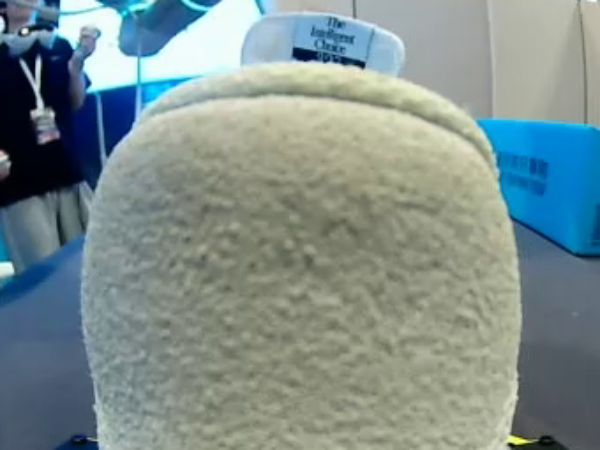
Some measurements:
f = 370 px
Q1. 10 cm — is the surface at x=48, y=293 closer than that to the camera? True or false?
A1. false

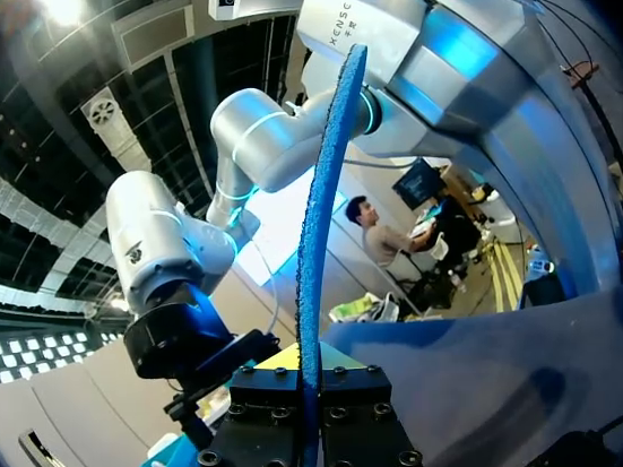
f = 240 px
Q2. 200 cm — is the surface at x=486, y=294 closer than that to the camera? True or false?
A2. true

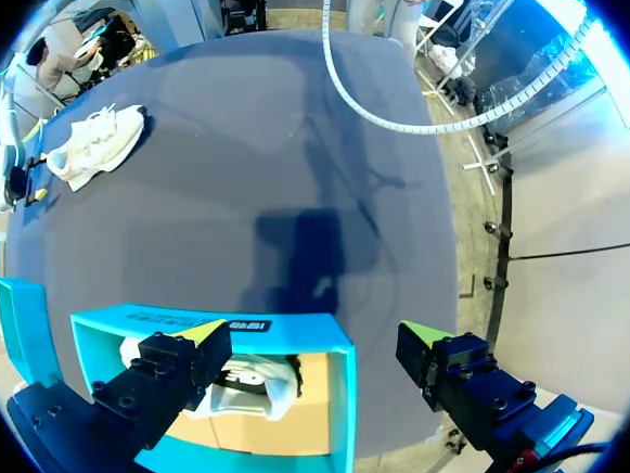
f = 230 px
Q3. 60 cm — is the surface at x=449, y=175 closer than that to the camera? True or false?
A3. false

